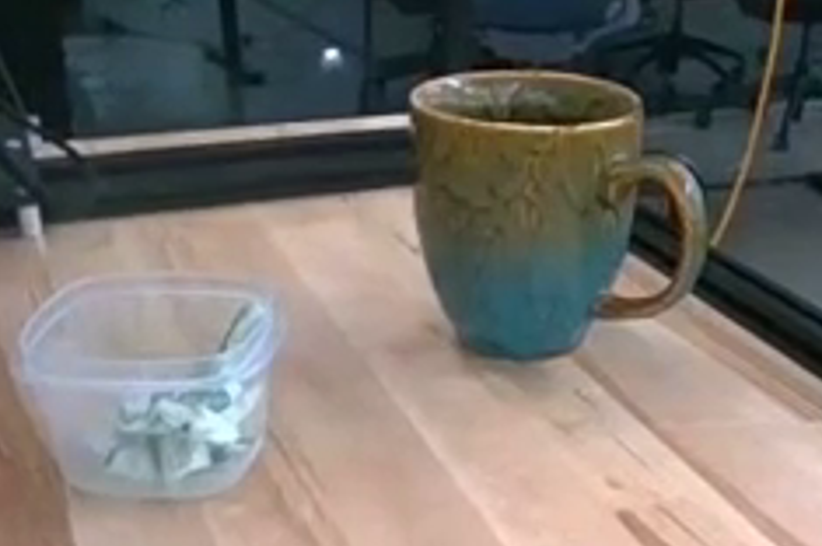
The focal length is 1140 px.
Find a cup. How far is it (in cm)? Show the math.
Location: (536, 166)
Edge pixels: (417, 224), (700, 198)
Apparent size = √((700 − 417)² + (224 − 198)²) = 284 px
Actual size ≈ 12.2 cm
Depth = focal length × actual size ÷ apparent size = 1140 × 12.2 ÷ 284 = 49.0 cm
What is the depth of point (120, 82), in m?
3.314
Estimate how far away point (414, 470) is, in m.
0.442
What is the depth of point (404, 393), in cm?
49.7
